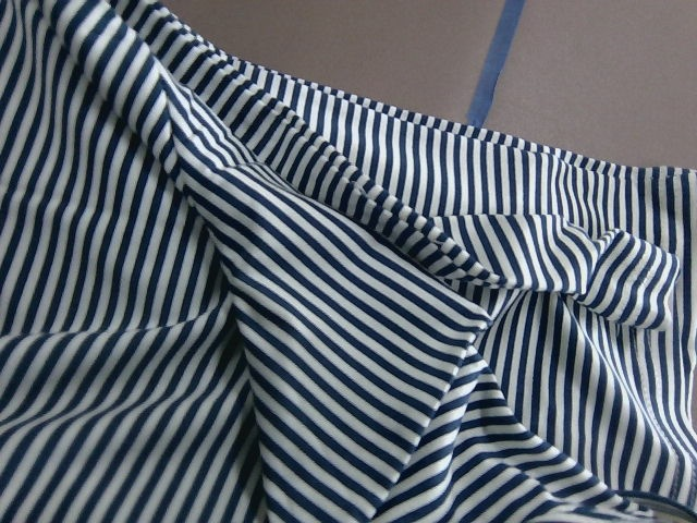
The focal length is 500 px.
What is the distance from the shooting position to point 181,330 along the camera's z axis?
0.553 ft

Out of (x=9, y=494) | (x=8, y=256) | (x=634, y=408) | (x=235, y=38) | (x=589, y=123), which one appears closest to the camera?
(x=9, y=494)

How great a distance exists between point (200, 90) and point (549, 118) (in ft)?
0.541

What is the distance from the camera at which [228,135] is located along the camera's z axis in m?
0.194

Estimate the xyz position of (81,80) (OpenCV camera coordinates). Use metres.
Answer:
(-0.095, -0.064, 0.178)

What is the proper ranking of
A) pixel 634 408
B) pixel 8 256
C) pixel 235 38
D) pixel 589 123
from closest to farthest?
pixel 8 256 → pixel 634 408 → pixel 235 38 → pixel 589 123

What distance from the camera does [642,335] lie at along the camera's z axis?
0.732ft

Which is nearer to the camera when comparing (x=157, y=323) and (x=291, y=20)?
(x=157, y=323)

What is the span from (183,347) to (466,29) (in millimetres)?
202

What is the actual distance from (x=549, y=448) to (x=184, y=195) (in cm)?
16.2

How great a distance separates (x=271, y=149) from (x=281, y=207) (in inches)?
1.41

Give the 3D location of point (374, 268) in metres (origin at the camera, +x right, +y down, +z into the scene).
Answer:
(0.009, 0.003, 0.180)

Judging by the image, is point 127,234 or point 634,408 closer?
point 127,234

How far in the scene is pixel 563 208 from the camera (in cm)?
22.5

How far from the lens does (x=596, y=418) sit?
0.201m

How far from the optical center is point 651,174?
241 millimetres

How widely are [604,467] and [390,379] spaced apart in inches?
3.95

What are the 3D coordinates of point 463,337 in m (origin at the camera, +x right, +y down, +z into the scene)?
(0.040, 0.027, 0.177)

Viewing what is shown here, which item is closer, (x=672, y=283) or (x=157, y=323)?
(x=157, y=323)

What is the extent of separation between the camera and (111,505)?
0.151 m

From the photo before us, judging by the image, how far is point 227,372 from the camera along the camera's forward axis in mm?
174

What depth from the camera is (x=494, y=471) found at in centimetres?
18.3

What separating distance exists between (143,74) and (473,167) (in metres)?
0.138
